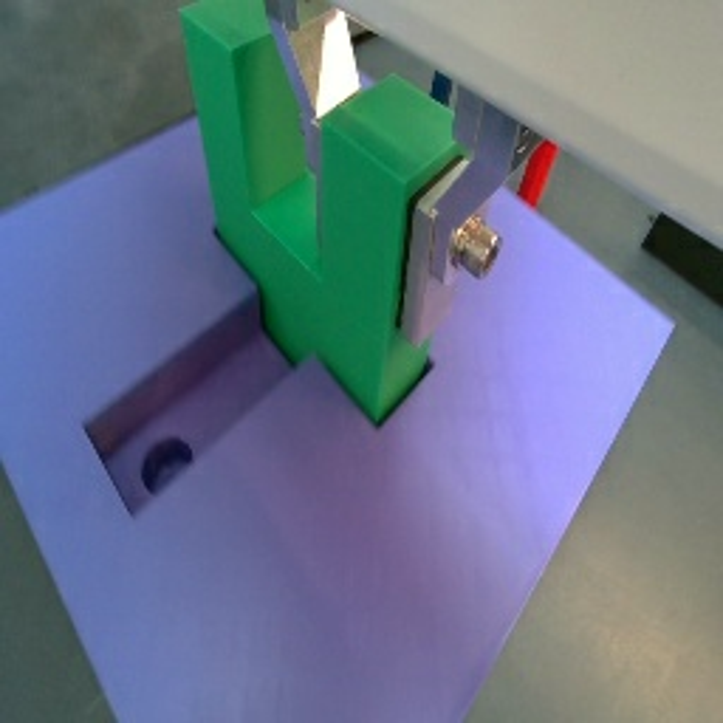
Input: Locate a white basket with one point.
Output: This image doesn't seem to have a white basket in it.
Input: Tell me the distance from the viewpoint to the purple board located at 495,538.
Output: 14.5 cm
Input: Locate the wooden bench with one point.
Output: I don't see a wooden bench.
